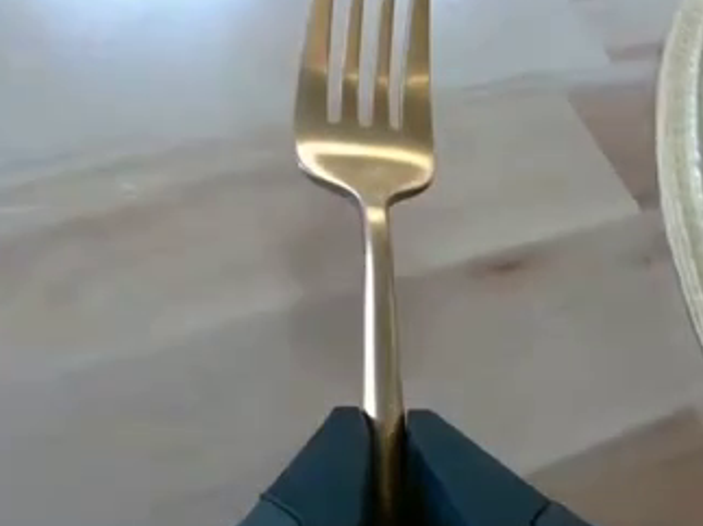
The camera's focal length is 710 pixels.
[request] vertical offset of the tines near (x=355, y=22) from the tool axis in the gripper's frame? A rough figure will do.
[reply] up: 6 cm
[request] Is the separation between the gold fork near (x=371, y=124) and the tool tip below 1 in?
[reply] no
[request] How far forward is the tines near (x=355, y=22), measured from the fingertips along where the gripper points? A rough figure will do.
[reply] 6 cm
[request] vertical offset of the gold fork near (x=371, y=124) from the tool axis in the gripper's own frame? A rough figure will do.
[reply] up: 5 cm
